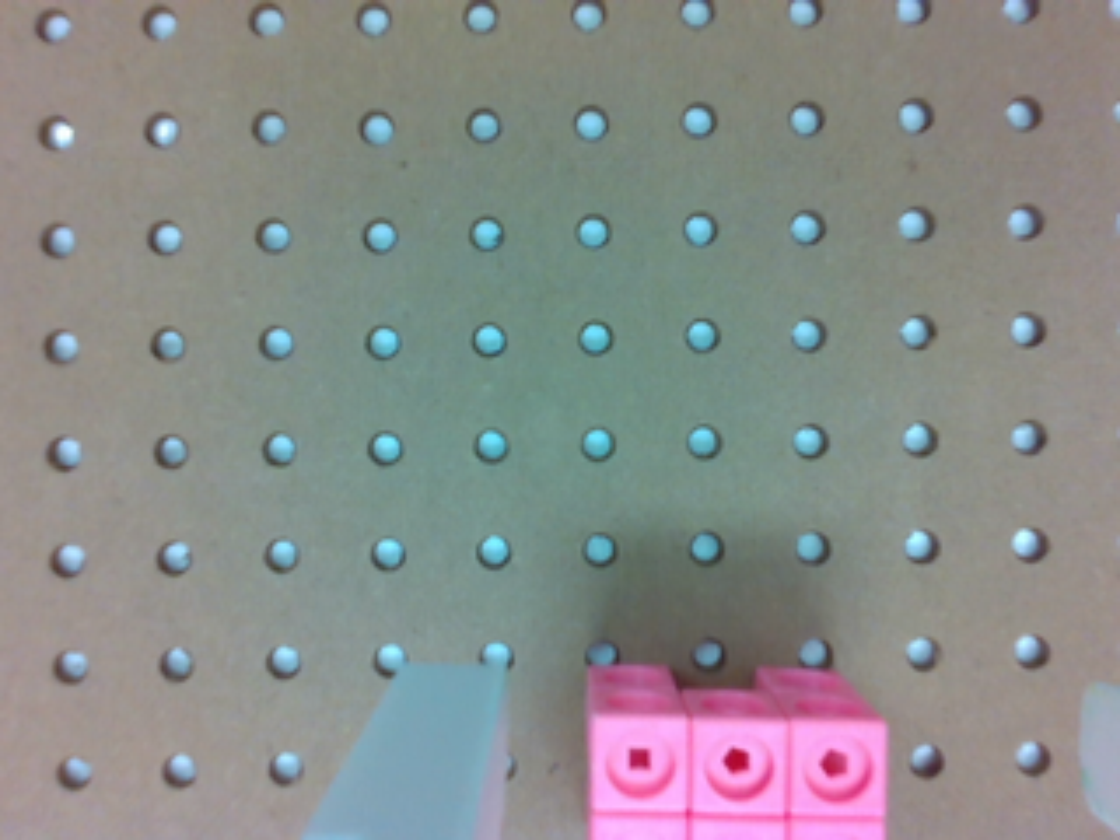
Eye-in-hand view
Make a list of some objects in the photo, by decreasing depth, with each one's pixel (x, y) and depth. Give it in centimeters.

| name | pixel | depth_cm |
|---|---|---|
| pink plastic block | [775, 680] | 24.4 |
| pink plastic block | [838, 743] | 21.7 |
| pink plastic block | [736, 736] | 21.7 |
| pink plastic block | [638, 722] | 21.6 |

